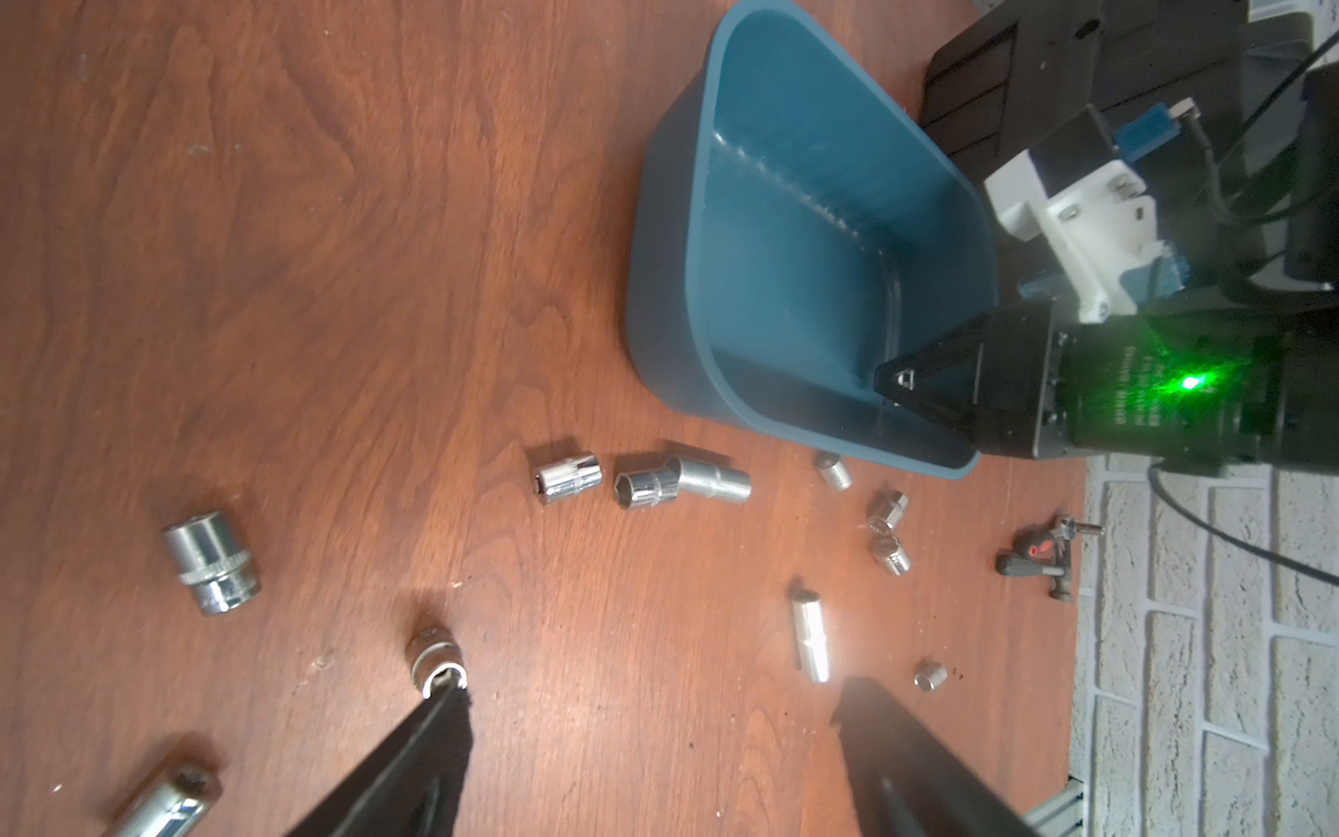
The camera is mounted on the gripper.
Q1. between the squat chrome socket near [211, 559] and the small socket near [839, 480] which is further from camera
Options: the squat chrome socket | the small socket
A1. the small socket

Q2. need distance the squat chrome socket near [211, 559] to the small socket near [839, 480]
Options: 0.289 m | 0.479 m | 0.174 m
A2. 0.289 m

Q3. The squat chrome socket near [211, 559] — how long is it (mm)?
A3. 27 mm

